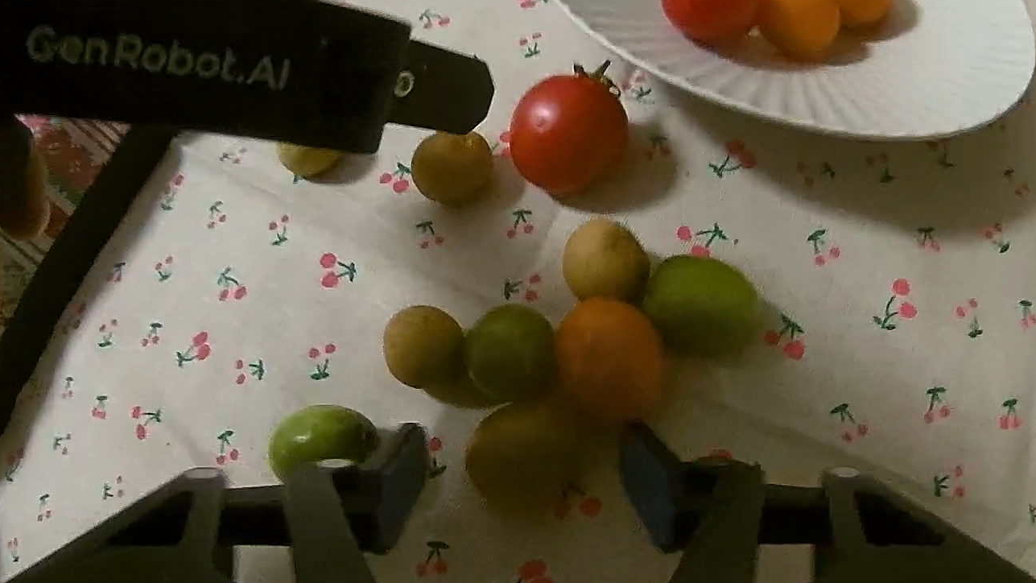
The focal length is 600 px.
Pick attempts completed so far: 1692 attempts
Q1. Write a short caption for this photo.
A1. A gripper hovers over small, colorful fruits scattered on a cherry-print cloth beside a plate.

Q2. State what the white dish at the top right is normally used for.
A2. It is normally used for holding or serving food.

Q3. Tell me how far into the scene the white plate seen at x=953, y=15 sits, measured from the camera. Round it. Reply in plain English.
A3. The white plate seen at x=953, y=15 sits about 7 inches away.

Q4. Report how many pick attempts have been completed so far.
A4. So far, 1692 pick attempts have been completed.

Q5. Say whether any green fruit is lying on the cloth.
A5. Yes, there is.

